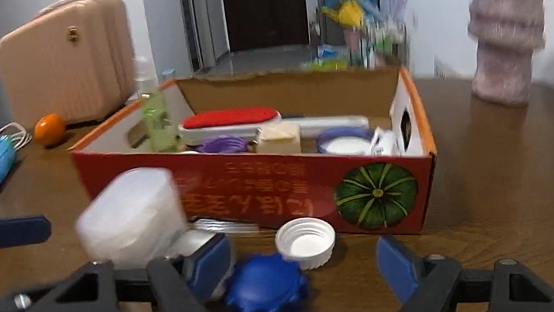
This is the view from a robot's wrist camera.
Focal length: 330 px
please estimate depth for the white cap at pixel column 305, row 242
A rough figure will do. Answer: 9in
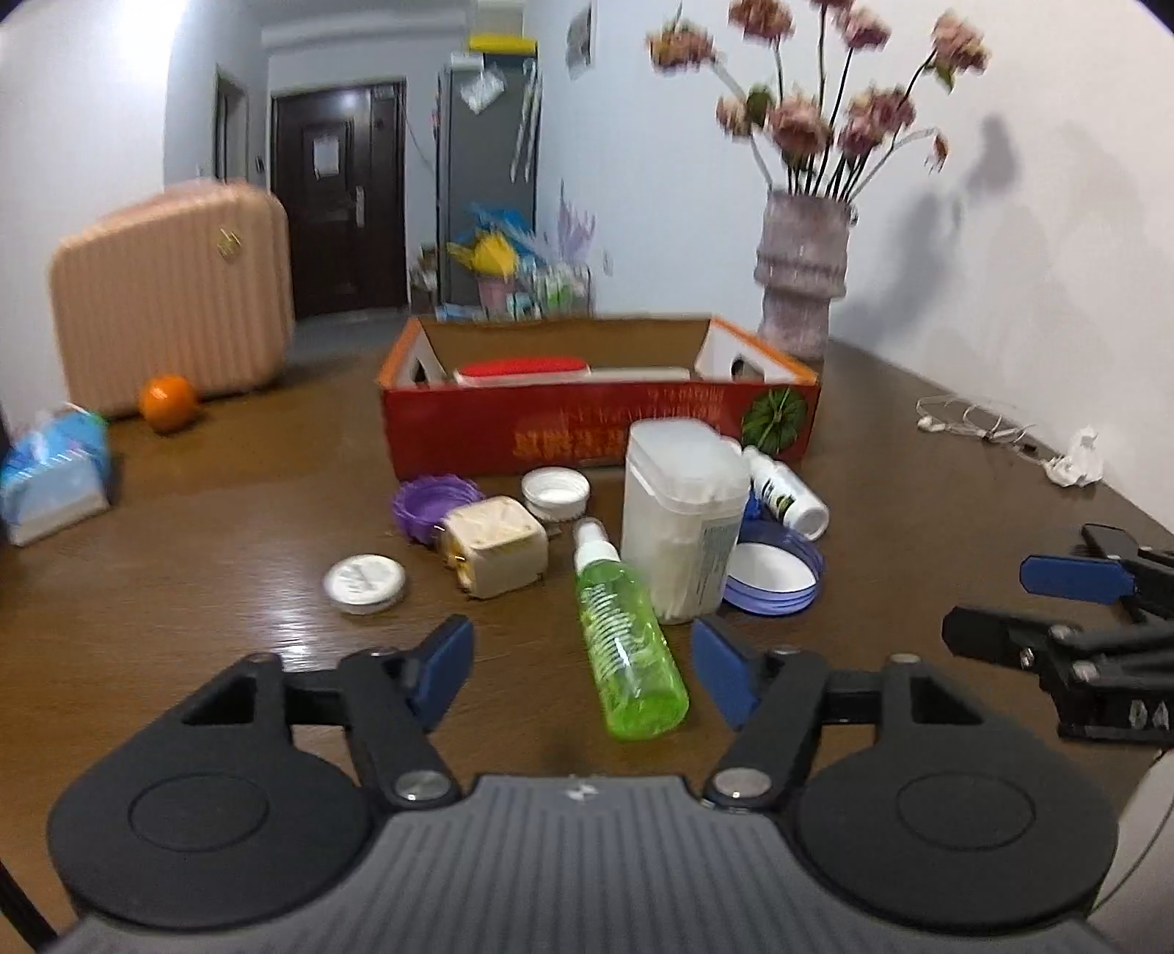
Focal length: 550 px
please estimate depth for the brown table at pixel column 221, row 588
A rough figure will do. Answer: 10in
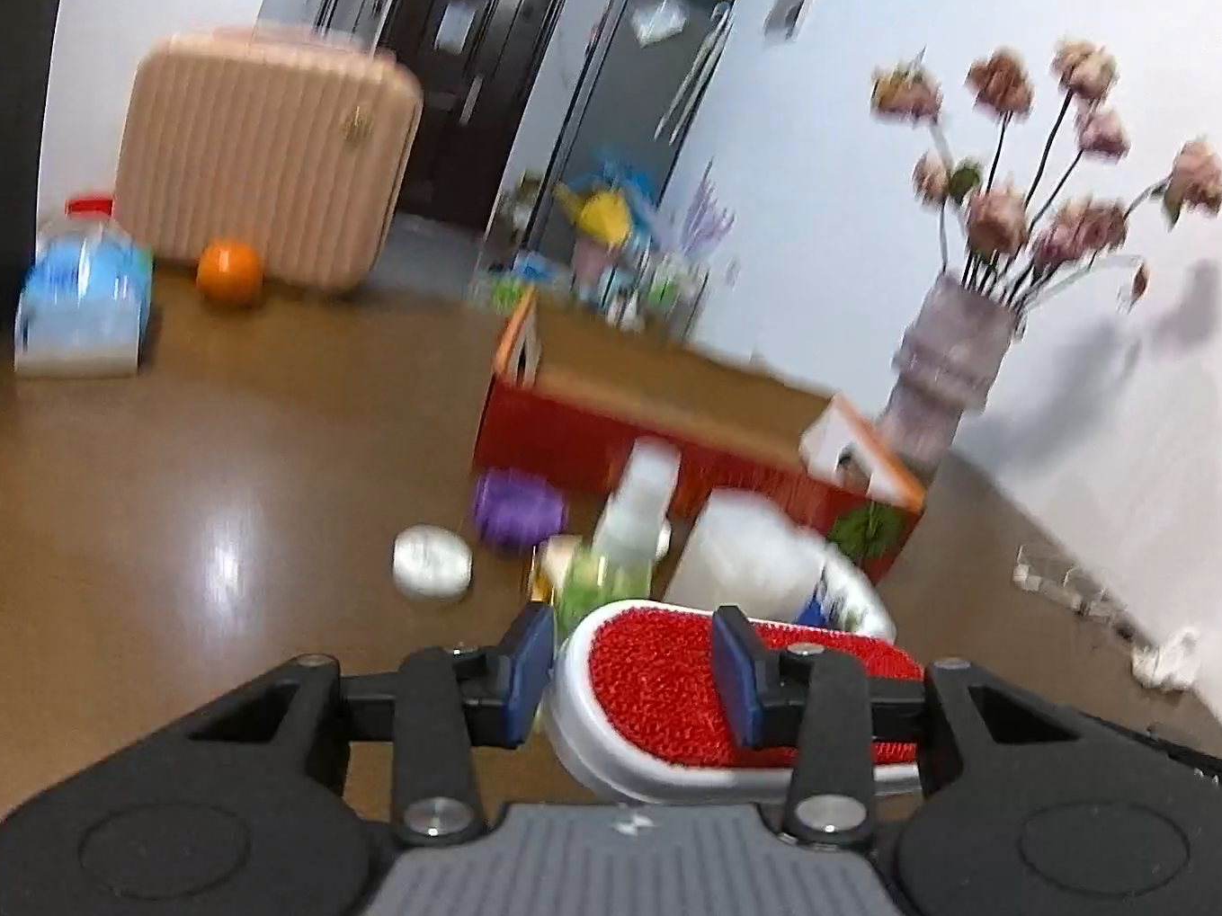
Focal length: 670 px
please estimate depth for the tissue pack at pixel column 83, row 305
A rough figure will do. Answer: 13in
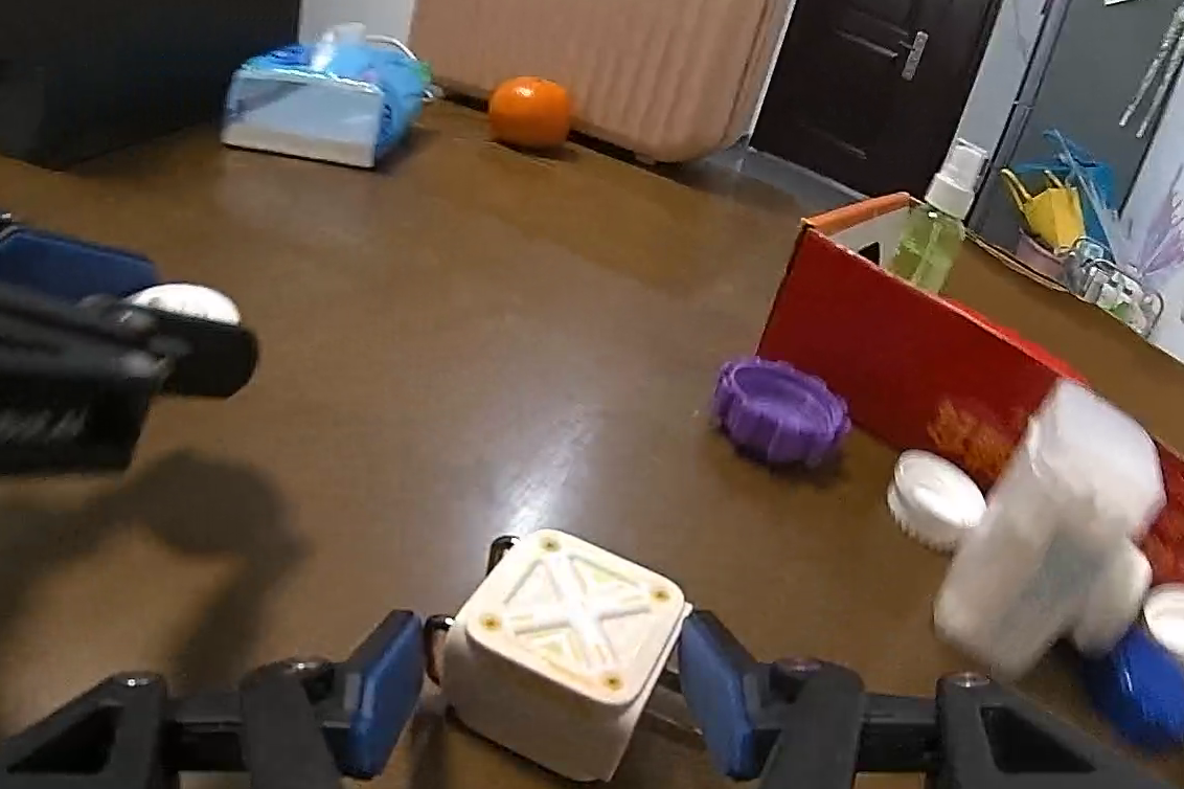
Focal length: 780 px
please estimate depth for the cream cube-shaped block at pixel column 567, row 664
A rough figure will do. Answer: 5in
